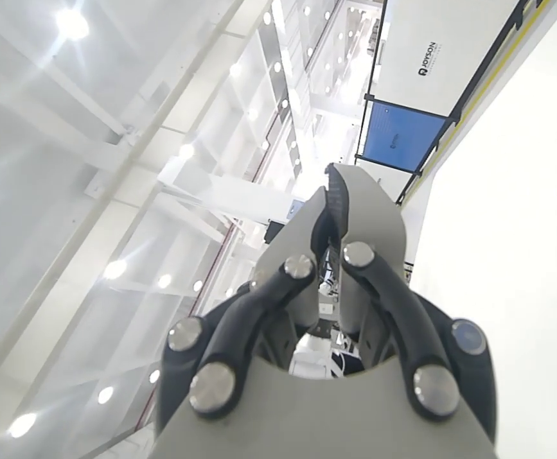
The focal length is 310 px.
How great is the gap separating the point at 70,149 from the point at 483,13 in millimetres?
7036

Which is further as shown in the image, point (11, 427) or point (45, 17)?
point (11, 427)

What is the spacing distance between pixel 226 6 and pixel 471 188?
8.867 m

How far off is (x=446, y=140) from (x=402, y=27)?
1478mm

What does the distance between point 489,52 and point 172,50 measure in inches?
277.02

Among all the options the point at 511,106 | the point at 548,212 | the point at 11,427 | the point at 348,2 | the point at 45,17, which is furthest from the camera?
the point at 348,2

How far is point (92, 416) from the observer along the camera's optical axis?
7.442 metres

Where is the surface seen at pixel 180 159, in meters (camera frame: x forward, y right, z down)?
(6.743, -2.033, -1.609)

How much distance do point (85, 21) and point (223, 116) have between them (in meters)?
3.062

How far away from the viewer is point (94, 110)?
6.233 m

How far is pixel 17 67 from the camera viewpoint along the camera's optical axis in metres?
5.082

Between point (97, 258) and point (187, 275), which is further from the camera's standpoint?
point (187, 275)

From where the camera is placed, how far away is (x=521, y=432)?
239 millimetres

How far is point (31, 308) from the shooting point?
20.505 feet

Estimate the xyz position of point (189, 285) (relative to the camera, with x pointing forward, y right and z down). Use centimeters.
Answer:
(863.4, -221.4, 142.3)

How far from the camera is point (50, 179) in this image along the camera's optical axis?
20.170ft

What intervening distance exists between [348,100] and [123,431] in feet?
32.869

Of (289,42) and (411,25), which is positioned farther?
(289,42)

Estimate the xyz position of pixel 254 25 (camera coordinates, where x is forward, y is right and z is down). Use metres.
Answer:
(6.886, -0.547, -5.184)

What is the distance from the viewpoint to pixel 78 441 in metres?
7.365

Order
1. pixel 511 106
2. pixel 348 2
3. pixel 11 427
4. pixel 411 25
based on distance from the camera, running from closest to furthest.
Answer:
pixel 511 106 → pixel 411 25 → pixel 11 427 → pixel 348 2

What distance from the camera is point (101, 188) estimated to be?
6708 mm

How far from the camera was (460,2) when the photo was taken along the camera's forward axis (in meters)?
1.763
